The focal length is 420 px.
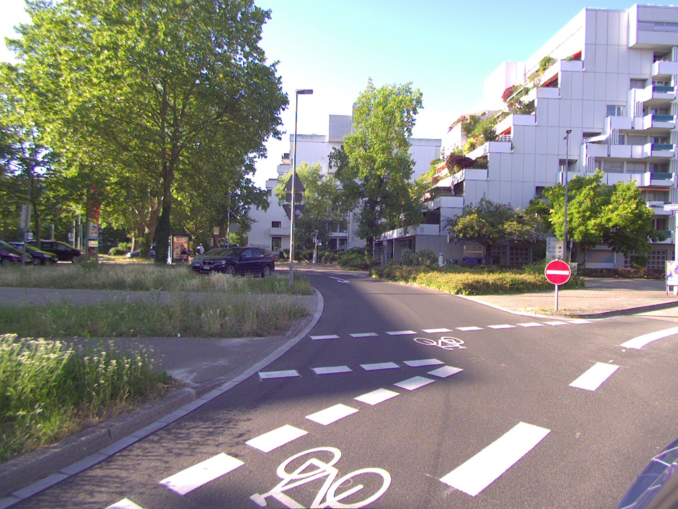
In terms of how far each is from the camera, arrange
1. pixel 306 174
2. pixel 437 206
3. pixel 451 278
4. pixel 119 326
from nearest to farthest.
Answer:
pixel 119 326, pixel 451 278, pixel 437 206, pixel 306 174

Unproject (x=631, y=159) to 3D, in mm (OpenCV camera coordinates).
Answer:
(29723, -9291, 43477)

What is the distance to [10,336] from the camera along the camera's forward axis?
6039mm

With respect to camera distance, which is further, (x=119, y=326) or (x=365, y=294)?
(x=365, y=294)

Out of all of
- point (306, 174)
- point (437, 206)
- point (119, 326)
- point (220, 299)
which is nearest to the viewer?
point (119, 326)

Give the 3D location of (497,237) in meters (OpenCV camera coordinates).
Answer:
(14.36, -1.50, 38.40)

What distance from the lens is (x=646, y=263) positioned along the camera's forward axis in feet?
117

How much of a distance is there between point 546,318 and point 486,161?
36224mm

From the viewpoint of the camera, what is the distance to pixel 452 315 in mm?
9486

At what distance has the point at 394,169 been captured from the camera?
124ft

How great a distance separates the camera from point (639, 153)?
140ft

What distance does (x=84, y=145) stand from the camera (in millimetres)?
24806

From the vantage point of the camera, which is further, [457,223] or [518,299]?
[457,223]

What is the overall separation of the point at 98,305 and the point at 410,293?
963cm

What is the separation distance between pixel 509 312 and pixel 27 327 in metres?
9.71

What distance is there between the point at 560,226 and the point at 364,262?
16652 millimetres

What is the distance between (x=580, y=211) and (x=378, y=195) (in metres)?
16.4

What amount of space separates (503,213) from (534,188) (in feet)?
18.1

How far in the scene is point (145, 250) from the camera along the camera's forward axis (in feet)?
145

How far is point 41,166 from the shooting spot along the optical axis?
27.5 meters

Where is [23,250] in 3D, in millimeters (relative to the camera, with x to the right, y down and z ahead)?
(-17760, -229, 23238)

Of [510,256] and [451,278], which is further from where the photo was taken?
[510,256]

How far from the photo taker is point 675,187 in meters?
42.8
